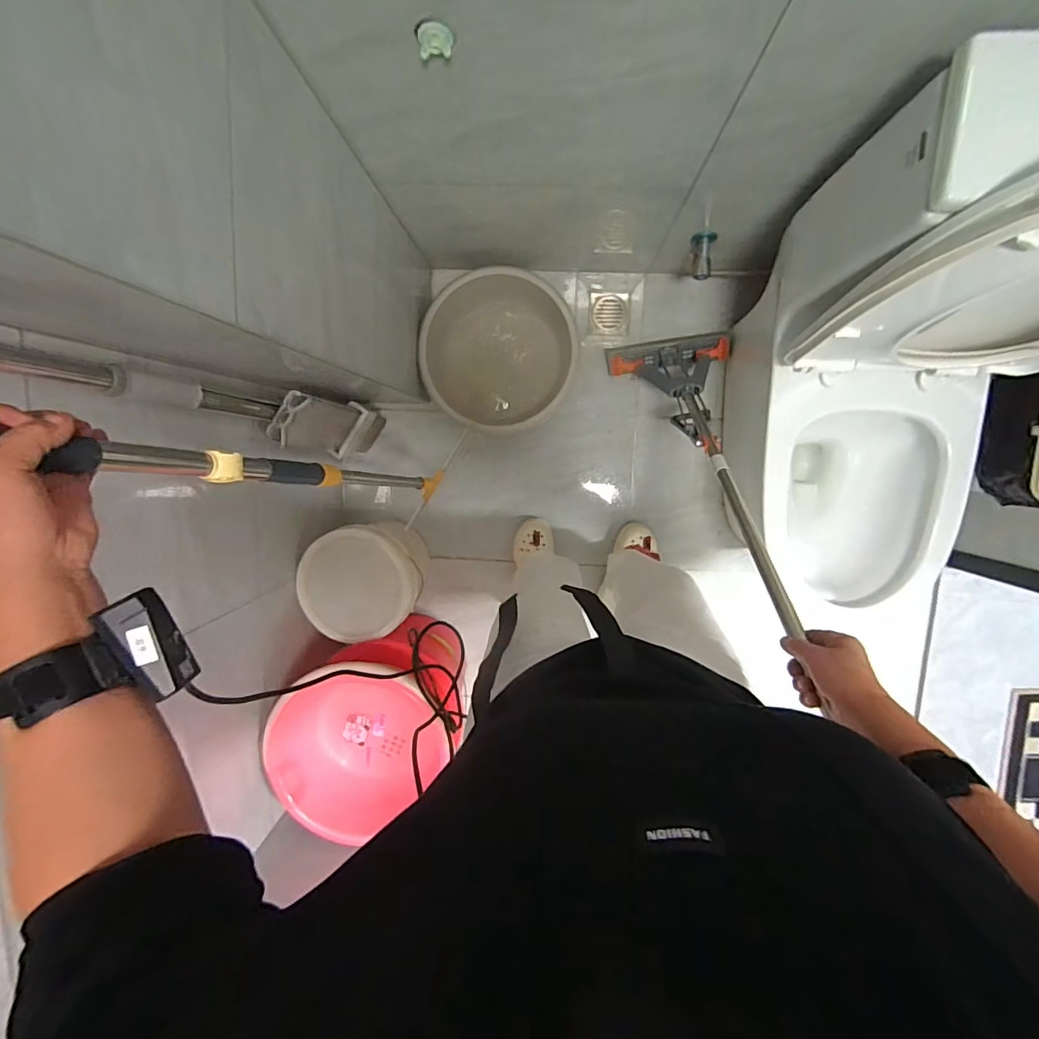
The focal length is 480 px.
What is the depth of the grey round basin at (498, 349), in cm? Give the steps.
Opposite edges: (498, 266), (498, 432)
Physical size ≈ 40.5 cm
Size in the image = 432 - 266 = 166 px
Distance from the camera = focal length × physical size / size in the image = 480 × 40.5 / 166 = 117.1 cm
